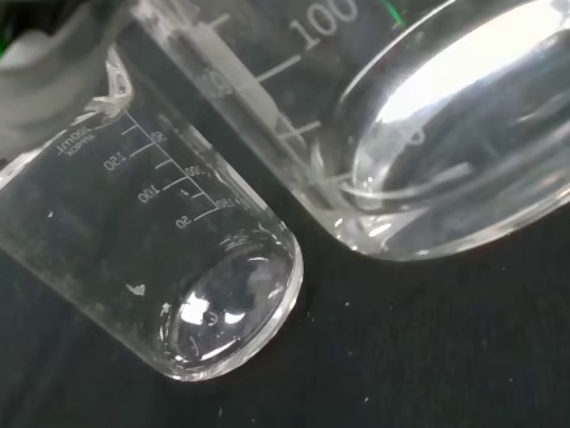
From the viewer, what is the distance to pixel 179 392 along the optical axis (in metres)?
0.246

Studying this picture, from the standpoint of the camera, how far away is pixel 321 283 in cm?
24.0

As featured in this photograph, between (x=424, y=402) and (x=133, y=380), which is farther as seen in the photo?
(x=133, y=380)

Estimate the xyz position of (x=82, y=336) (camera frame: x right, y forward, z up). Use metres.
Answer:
(-0.079, 0.307, -0.048)

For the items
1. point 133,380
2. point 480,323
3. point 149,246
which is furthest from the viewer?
point 133,380

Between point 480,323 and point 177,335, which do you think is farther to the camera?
point 177,335

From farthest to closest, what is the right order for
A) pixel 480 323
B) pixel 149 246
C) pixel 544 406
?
pixel 149 246 → pixel 480 323 → pixel 544 406

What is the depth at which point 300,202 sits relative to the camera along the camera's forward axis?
0.269 m

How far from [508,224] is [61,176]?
0.117m

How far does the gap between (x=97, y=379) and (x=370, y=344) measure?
114 mm

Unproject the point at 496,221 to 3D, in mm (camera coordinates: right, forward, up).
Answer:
(56, 211, -2)

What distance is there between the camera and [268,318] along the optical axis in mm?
237

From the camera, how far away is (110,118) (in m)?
0.199

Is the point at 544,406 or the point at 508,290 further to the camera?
the point at 508,290

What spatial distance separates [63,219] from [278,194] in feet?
0.315

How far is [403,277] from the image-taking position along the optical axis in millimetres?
221

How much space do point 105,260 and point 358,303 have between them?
0.072 meters

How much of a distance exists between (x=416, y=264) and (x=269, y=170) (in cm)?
9.6

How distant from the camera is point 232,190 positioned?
23.0 cm

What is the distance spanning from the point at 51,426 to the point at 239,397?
8.8cm

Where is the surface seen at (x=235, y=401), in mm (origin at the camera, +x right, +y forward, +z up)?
(-14, 228, -54)

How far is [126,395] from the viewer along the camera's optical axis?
26.3 cm

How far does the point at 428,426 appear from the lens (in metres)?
0.184
